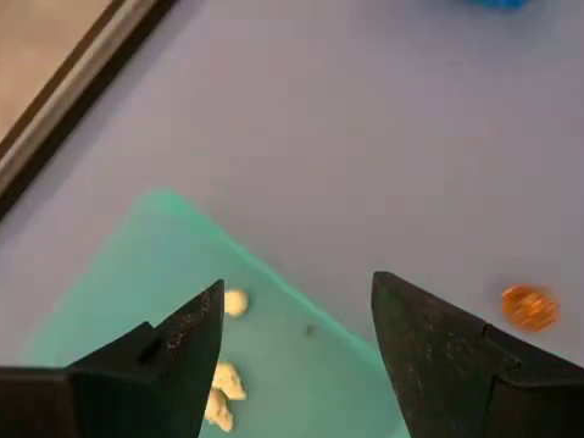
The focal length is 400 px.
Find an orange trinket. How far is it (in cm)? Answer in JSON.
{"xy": [528, 306], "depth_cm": 19.9}
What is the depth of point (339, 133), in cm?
26.2
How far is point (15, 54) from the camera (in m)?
1.669
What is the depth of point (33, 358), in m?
0.286
